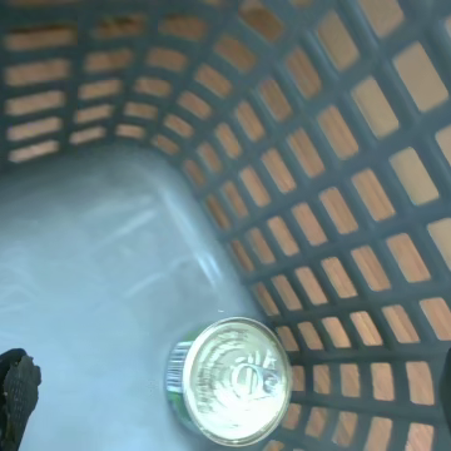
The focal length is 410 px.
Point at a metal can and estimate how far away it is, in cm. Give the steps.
Pixel: (228, 371)
Edges: (174, 409), (287, 359)
Apparent span = sqrt((287 - 174)^2 + (409 - 359)^2) = 124 px
True span ≈ 7.7 cm
Distance from the camera = focal length * true span / apparent span = 410 * 7.7 / 124 = 25.5 cm
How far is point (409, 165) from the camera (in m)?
0.174
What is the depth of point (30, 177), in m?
0.251
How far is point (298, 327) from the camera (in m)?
0.266
